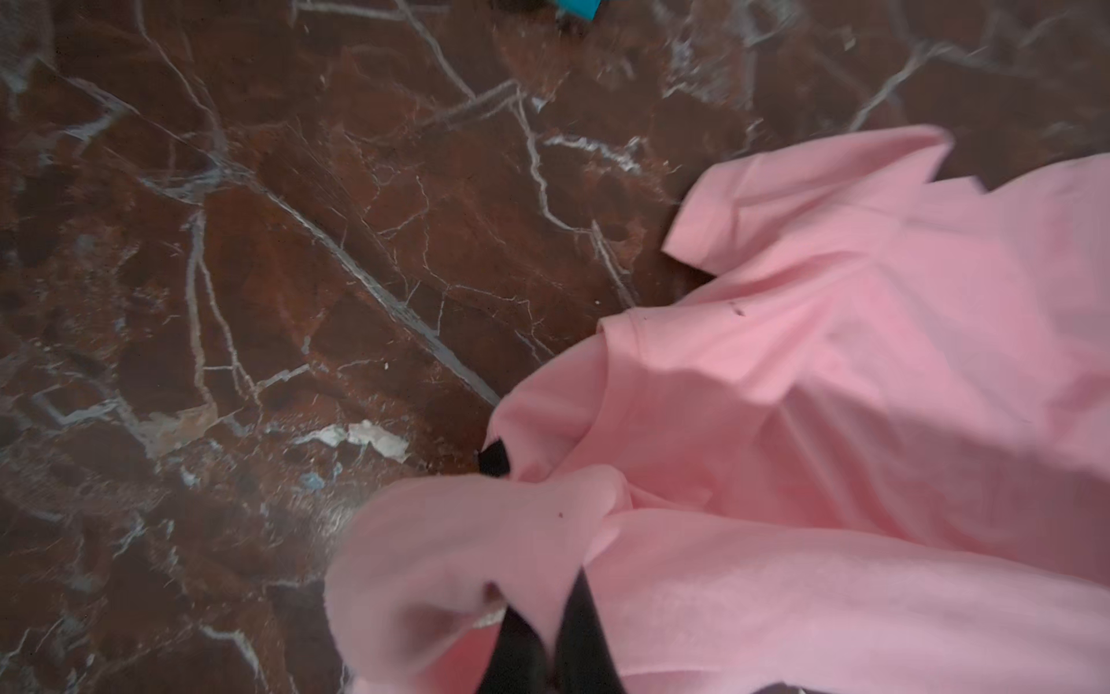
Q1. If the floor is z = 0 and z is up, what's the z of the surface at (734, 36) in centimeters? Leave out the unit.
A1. 0.0

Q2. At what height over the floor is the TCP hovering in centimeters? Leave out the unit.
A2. 12.1

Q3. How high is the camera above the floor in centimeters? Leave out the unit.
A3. 21.3

